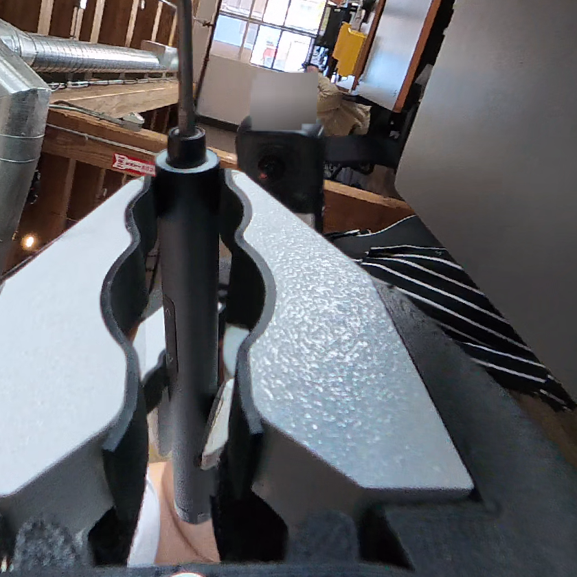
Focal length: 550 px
1. What's farther from the viewpoint: the surface at (452, 321) or the surface at (295, 403)?
1: the surface at (295, 403)
2: the surface at (452, 321)
2
2. Please verify whether the lens is less than 44 cm from the surface at (533, 158).
1: No
2: Yes
2
3. Which has the larger depth value, the surface at (170, 490) or the surface at (209, 178)?
1: the surface at (209, 178)
2: the surface at (170, 490)
2
4. How far are the surface at (209, 178) and the surface at (452, 321) from each other?
1: 14.5 cm
2: 28.7 cm
2
5. Length of the straight line joining the surface at (295, 403) and the surface at (170, 490)?
1: 18.8 cm
2: 4.1 cm
3: 6.8 cm
4: 11.3 cm
1
